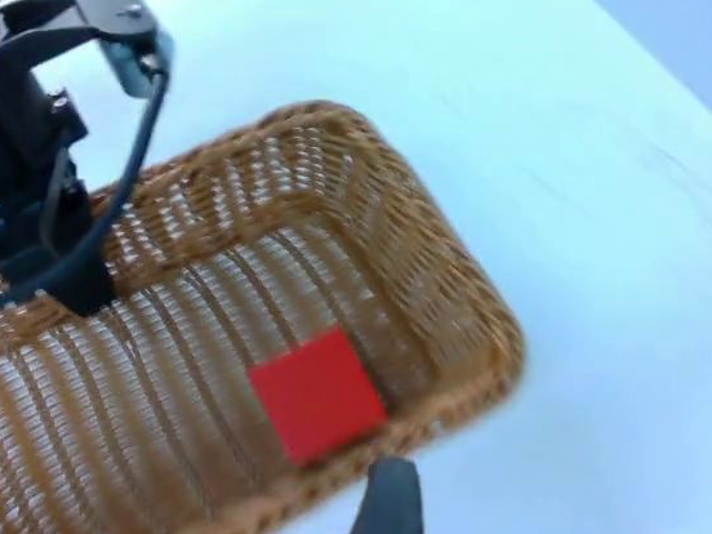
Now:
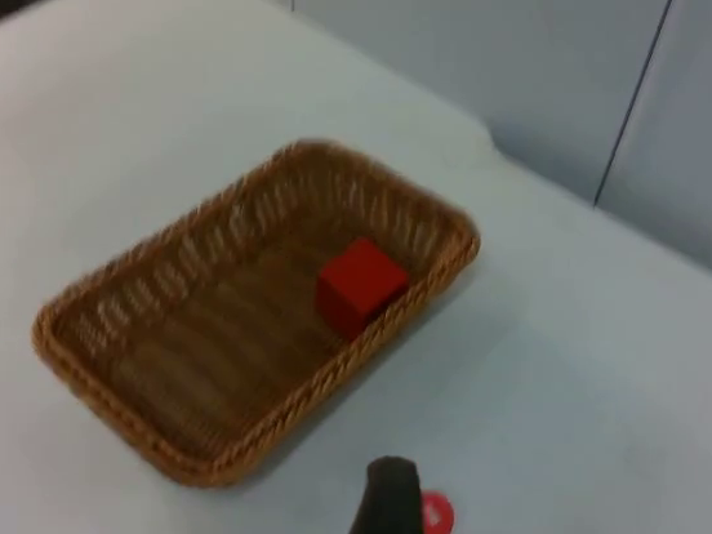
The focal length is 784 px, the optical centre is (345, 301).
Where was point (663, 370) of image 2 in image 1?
out of view
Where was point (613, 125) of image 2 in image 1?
out of view
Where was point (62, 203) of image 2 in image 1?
hidden
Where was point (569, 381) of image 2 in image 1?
out of view
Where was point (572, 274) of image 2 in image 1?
out of view
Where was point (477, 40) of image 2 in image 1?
out of view
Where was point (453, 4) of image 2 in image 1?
out of view
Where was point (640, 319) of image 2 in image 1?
out of view
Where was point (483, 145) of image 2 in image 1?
out of view
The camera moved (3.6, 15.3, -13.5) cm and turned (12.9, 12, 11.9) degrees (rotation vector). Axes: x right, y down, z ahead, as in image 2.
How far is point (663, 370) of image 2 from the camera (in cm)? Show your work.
Match in image 1: out of view, so can't triangulate
Estimated depth ~ 60.6 cm
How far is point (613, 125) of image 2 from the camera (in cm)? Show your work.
Match in image 1: out of view, so can't triangulate
Estimated depth ~ 70.6 cm
